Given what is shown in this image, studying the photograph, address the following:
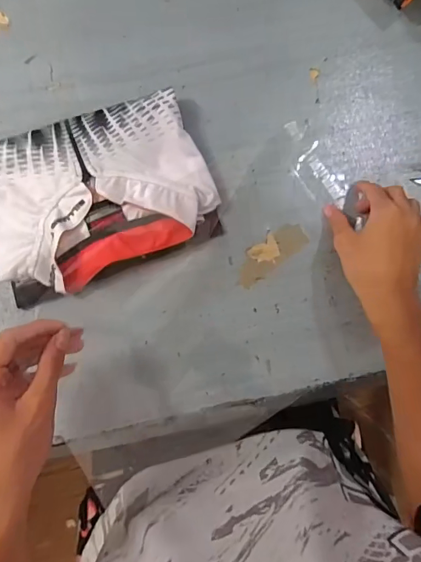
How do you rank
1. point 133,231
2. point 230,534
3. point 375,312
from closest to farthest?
point 230,534
point 375,312
point 133,231

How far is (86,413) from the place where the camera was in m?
0.432

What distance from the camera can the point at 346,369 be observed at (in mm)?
439

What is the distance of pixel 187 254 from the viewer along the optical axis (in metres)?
0.457

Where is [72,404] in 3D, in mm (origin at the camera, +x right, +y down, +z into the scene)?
(-132, 117, 432)

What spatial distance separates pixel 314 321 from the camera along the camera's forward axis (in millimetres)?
446

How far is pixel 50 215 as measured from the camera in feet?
1.441

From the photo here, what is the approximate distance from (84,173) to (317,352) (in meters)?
0.304

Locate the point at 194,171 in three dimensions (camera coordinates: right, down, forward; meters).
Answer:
(-0.017, -0.118, 0.450)

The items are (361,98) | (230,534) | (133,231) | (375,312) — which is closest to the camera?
(230,534)

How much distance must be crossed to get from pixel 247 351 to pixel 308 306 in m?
0.079

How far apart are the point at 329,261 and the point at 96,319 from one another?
0.823 feet

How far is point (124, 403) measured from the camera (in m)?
0.434

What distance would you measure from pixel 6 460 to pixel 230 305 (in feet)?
0.760

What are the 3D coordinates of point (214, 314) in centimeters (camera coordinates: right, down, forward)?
(0.5, 3.3, 44.9)

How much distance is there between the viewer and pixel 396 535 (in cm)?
31.4

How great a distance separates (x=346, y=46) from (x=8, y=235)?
457 mm

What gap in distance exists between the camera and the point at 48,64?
500 mm

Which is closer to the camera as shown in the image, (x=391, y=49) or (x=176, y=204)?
(x=176, y=204)

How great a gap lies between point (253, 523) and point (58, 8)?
23.31 inches

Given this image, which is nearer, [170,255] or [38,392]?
[38,392]

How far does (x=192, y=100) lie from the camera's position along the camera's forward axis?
48.8 cm

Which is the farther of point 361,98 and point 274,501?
point 361,98
